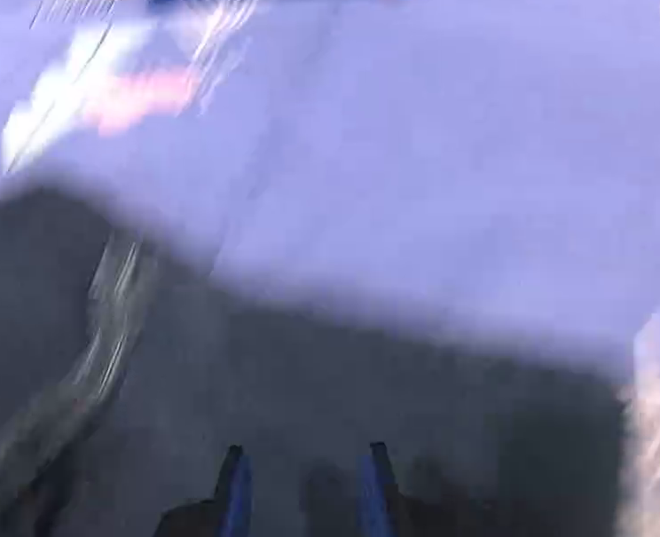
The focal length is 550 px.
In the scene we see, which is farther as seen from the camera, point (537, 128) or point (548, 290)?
point (537, 128)

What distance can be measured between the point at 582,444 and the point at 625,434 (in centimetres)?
2.1

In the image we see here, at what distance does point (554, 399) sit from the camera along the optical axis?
7.78 inches

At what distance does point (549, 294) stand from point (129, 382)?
0.606ft

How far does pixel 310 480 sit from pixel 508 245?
15.0cm

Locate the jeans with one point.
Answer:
(181,385)

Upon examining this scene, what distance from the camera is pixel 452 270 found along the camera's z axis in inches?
9.79

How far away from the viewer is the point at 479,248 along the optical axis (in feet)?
0.837

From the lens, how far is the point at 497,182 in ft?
0.927

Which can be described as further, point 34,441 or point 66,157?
point 66,157

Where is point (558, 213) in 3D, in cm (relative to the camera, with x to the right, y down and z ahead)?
(11.8, -3.0, 26.6)

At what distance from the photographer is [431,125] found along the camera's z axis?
12.34 inches

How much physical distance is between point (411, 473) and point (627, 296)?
138mm

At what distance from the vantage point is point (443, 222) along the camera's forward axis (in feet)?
0.879

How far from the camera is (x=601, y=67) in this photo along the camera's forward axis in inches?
13.53

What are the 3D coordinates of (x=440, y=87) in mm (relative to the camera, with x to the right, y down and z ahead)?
(72, -118, 337)

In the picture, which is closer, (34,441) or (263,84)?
(34,441)

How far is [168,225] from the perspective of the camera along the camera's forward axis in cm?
28.7
